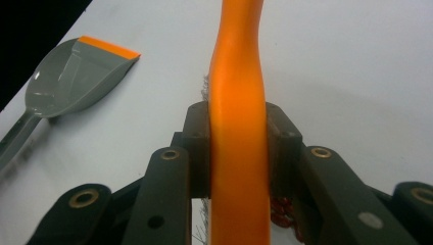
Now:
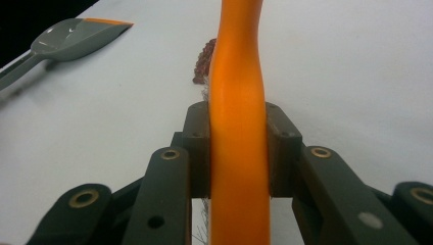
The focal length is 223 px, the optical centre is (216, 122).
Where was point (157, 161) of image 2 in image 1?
on the gripper
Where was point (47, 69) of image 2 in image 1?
[51, 123]
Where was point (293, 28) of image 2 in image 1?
[389, 106]
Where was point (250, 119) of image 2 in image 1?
moved
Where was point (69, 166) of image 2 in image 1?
out of view
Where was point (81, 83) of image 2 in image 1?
[93, 156]
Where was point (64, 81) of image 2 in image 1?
[73, 147]
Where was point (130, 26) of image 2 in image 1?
[137, 58]
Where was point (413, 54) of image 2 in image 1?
out of view
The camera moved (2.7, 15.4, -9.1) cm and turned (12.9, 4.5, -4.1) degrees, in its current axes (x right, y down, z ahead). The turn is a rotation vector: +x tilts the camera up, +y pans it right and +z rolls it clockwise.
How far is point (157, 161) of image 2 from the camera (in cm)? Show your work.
Match in image 1: it moves with the camera, so can't triangulate
Depth by eye ≈ 7.0 cm
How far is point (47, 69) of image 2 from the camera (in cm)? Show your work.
Match in image 1: (51, 123)
Lens distortion: small
With the camera's turn undone = (51, 123) rotated by (-12.9, -4.5, 4.1) degrees = (17, 162)
Disparity in y = 162 − 69 = 93 px
Pixels from centre = 162 − 122 = 40 px
Depth = (focal length × move down − pixels from centre × move ahead) ÷ disparity = (223 × 15.4 − 40 × (-9.1)) ÷ 93 = (3434.2 − (-364)) ÷ 93 = 3798.2 ÷ 93 = 40.8 cm
